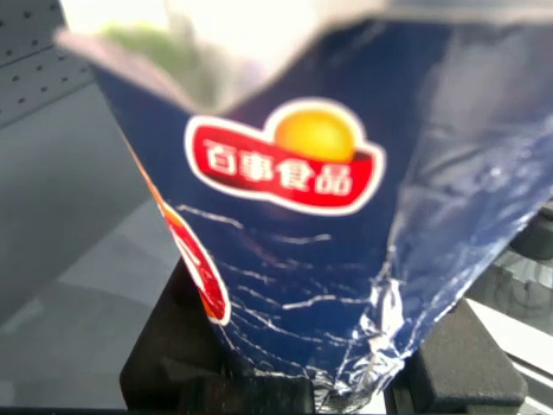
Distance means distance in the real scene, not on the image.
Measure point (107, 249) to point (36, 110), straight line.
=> About 17.6 cm.
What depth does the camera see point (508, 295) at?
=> About 45.0 cm.
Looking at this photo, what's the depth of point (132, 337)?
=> About 26.2 cm.
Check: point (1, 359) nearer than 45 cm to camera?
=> Yes.
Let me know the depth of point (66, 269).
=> About 28.3 cm.
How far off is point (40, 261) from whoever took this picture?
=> About 28.2 cm.
